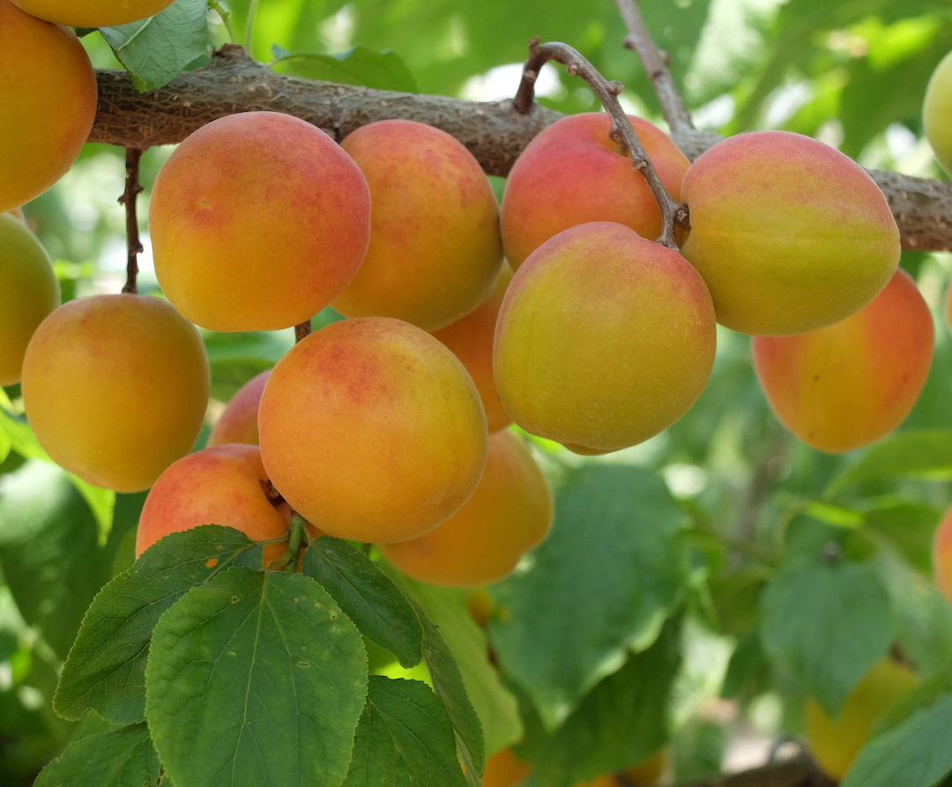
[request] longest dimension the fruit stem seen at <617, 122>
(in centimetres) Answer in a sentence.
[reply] The span of the fruit stem seen at <617, 122> along its longest direction is 5.2cm.
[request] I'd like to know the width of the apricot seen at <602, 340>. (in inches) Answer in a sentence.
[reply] The apricot seen at <602, 340> is approximately 1.7in in width.
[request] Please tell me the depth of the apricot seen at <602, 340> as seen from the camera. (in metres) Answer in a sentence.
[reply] The range from the camera to the apricot seen at <602, 340> is 0.263m.
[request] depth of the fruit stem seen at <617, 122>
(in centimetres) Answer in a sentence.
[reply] From the lens, the fruit stem seen at <617, 122> is about 29.3cm away.
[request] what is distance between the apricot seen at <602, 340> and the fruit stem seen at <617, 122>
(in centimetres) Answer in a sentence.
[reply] A string stretched from the apricot seen at <602, 340> to the fruit stem seen at <617, 122> would measure 5.6cm.
